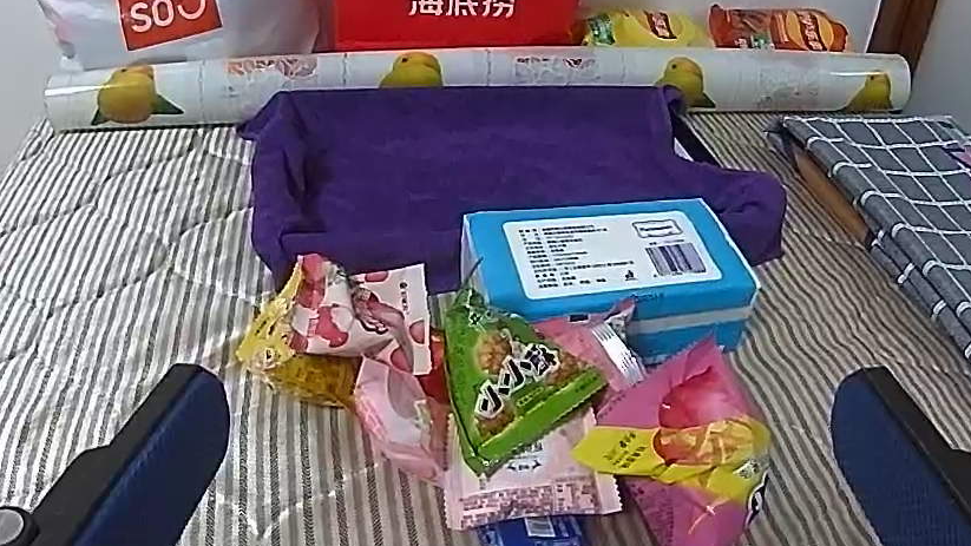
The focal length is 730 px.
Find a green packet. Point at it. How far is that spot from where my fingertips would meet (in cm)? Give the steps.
Where the fingertips would meet: at (530, 353), depth ≈ 13.1 cm
Green packet: at (514, 385), depth ≈ 30.6 cm
Forward = object depth - fingertip depth = 30.6 - 13.1 = 17.5 cm
Right of the fingertips ≈ -0.7 cm
Down from the fingertips ≈ 6.1 cm
Distance = √(forward² + right² + down²) = √(17.5² + (-0.7)² + 6.1²) = 18.5 cm
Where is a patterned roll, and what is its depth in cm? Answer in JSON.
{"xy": [474, 78], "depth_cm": 61.8}
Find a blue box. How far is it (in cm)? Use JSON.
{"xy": [609, 283], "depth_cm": 38.3}
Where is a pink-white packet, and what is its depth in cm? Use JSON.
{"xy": [349, 307], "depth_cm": 35.0}
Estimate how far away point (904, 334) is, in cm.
45.0
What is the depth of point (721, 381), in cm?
33.4
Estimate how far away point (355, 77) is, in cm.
59.1
